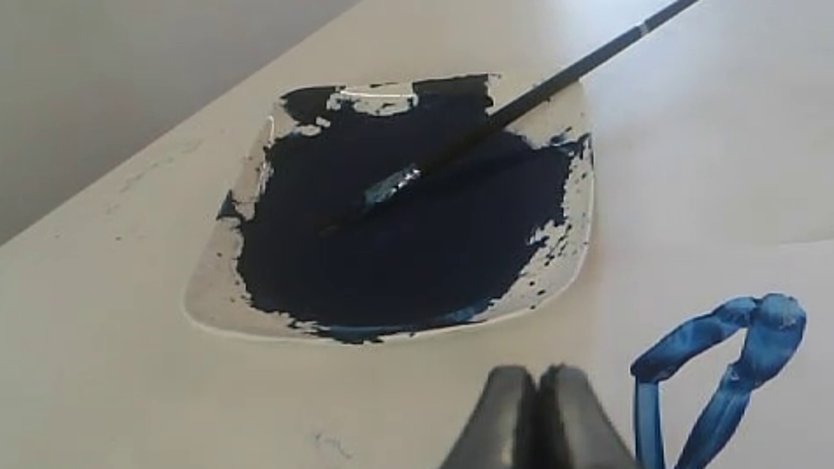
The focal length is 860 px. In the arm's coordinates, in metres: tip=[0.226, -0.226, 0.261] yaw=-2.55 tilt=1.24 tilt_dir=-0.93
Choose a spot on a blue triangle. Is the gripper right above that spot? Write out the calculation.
Blue triangle: at (711, 390)
Spot straight below the gripper: below the picture
Gap right in the picture ≈ 0.054 m
Gap up in the picture ≈ 0.191 m
Picture right, in the arm's axes = (cos(yaw), sin(yaw)) = (cos(-2.55), sin(-2.55)) = (-0.830, -0.558)
Picture up, in the arm's axes = (-sin(yaw), cos(yaw)) = (0.558, -0.830)
Move = gap right · picture right + gap up · picture up = 0.054 · (-0.830, -0.558) + 0.191 · (0.558, -0.830) = (0.062, -0.189) m
New position = tip + move = (0.226, -0.226) + (0.062, -0.189) = (0.288, -0.415) m
Distance to move = √(0.062² + (-0.189)²) = 0.199 m
Lined up (within 0.02 m)? 0.199 ≥ 0.02, so no
